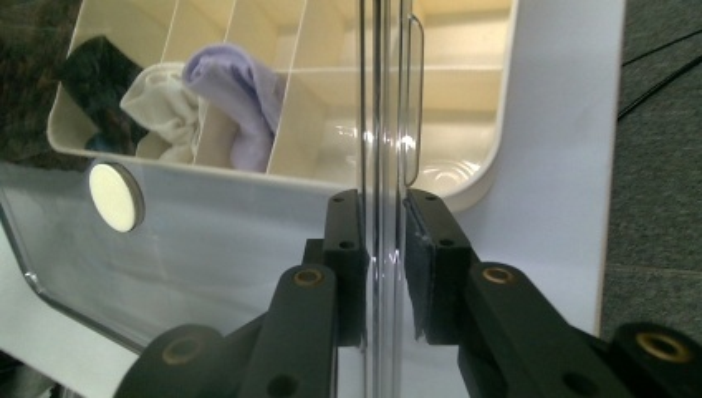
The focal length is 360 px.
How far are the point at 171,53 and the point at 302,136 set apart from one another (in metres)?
0.124

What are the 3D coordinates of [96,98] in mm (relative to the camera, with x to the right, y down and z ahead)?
(-170, -67, 239)

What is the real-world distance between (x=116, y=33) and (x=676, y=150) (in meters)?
0.912

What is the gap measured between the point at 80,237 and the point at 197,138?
0.628 ft

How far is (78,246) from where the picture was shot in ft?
1.094

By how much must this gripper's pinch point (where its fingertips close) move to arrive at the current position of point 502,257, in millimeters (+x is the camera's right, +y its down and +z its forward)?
(71, 24, 75)

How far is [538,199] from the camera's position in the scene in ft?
0.608

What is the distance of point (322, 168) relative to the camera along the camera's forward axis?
239 mm

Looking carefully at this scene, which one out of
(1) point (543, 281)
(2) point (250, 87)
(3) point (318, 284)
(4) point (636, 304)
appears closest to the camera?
(3) point (318, 284)

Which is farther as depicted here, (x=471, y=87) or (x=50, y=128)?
(x=50, y=128)

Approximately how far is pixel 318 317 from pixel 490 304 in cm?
3.0

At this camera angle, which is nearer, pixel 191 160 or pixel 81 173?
pixel 191 160

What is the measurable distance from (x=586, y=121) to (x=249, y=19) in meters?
0.217

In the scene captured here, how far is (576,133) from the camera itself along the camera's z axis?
0.183 meters

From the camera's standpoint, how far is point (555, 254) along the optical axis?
0.179m

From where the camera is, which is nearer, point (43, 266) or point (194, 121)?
point (194, 121)

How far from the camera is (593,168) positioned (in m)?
0.178

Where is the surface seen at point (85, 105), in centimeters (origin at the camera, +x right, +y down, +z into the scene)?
(-18.2, -6.4, 24.5)

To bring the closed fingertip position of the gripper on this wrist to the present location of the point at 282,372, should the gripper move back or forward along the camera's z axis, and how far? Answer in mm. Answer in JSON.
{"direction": "back", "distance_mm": 62}

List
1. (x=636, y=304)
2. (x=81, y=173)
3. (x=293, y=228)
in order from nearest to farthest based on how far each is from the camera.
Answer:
1. (x=293, y=228)
2. (x=81, y=173)
3. (x=636, y=304)

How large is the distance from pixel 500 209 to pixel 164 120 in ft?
0.697

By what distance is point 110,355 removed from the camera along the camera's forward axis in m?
0.297

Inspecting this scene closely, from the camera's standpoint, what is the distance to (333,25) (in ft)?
0.778

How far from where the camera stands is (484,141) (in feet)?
0.662

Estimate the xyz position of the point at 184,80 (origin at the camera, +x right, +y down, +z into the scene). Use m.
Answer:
(-0.091, -0.065, 0.197)

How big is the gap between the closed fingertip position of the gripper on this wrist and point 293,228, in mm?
135

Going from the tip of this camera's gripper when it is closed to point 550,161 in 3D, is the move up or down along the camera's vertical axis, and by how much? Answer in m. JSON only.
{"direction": "up", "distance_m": 0.026}
